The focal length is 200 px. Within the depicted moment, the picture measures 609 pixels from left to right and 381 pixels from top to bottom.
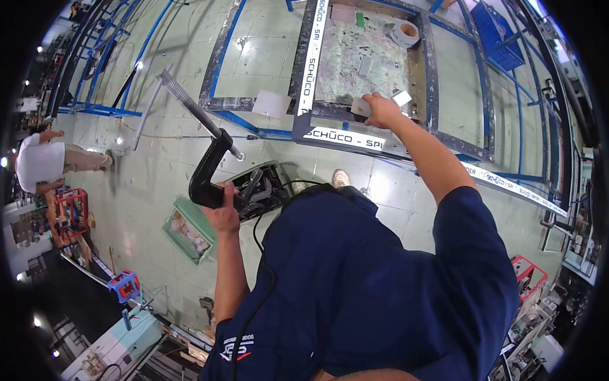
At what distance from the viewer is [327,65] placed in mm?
658

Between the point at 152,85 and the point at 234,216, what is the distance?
226.6 centimetres

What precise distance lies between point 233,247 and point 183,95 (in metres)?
0.34

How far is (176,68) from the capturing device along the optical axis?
1.43 metres

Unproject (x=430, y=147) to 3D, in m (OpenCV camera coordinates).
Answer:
(0.254, -0.089, 0.335)

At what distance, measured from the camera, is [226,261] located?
0.40 metres

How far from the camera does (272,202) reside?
1286mm

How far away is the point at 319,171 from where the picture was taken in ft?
4.68

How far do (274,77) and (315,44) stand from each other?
108.7 cm

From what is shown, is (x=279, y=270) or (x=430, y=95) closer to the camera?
(x=279, y=270)

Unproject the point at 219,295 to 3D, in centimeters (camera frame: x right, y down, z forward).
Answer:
(-19.9, 24.5, 38.3)

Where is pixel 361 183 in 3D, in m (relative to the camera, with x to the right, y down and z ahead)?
(0.416, -0.055, 1.408)

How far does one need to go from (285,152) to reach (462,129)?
158.2 cm

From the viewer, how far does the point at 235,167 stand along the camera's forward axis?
1.47 meters

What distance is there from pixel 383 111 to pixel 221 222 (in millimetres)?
474

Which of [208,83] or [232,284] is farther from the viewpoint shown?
[208,83]

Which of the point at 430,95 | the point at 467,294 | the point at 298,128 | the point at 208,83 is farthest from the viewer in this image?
the point at 208,83

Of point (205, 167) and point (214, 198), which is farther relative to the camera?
point (214, 198)

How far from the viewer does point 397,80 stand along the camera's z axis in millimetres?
641

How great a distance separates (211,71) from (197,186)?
1.821 feet

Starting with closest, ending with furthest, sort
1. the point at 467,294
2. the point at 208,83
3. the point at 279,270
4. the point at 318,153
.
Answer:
1. the point at 467,294
2. the point at 279,270
3. the point at 208,83
4. the point at 318,153

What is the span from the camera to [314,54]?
44.5 centimetres

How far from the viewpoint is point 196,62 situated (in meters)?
1.40
